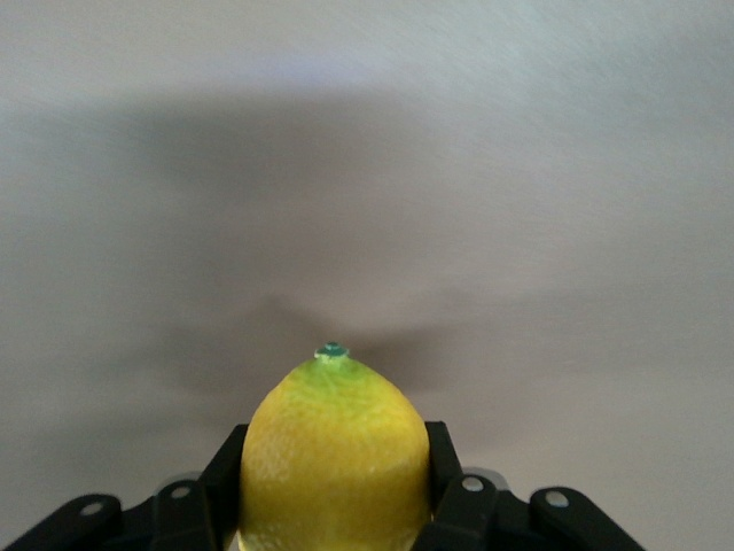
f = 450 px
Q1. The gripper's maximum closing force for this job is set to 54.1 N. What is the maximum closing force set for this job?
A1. The maximum closing force is 54.1 N.

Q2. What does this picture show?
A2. A yellow lemon with a greenish tip is held between two black gripper fingers in front of a plain grey surface.

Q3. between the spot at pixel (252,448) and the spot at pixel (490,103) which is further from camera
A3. The spot at pixel (490,103)

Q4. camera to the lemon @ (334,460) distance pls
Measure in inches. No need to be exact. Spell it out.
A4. Five inches

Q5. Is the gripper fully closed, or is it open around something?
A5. Partly open, gripping an object

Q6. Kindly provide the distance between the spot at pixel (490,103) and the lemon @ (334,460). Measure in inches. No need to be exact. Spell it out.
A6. Five inches

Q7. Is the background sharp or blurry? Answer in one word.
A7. Blurry

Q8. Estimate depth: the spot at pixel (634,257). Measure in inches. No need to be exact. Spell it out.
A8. Seven inches

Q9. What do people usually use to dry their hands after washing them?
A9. A towel

